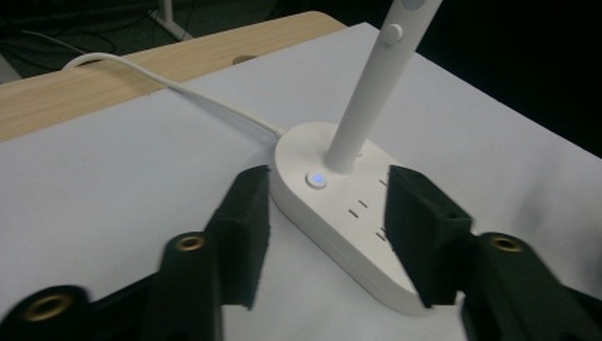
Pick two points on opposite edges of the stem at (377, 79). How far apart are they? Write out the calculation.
True size ≈ 2.1 cm
Opposite edges: (362, 71), (393, 88)
Size in the image = √((393 - 362)² + (88 - 71)²) = 35 px
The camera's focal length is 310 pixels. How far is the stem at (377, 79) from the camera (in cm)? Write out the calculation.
Distance from the camera = focal length · true size / size in the image = 310 · 2.1 / 35 = 18.6 cm
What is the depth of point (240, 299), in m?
0.08
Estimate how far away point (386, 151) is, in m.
0.32
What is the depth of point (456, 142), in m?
0.36
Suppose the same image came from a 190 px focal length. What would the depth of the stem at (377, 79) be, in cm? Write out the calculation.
Distance from the camera = focal length · true size / size in the image = 190 · 2.1 / 35 = 11.4 cm
